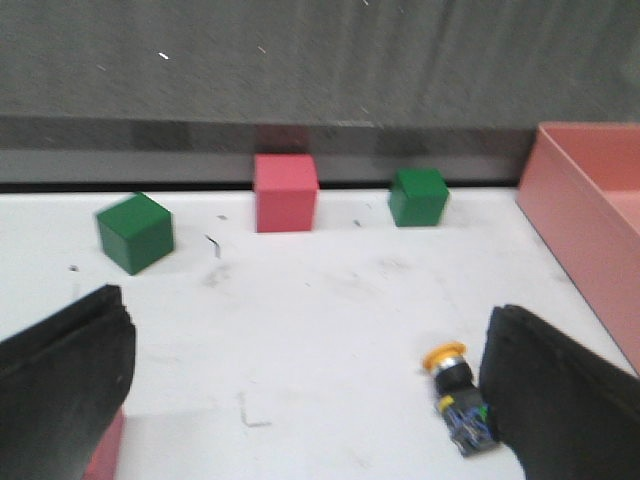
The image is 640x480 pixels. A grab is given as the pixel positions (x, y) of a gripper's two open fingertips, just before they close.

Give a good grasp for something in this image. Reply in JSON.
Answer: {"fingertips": [[376, 200], [454, 204]]}

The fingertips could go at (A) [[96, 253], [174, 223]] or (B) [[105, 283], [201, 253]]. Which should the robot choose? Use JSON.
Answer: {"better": "A", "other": "slips"}

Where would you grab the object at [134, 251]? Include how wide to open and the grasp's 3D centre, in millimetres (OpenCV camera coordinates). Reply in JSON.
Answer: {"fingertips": [[89, 243], [184, 235]], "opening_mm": 83, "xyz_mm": [-169, 20, 458]}

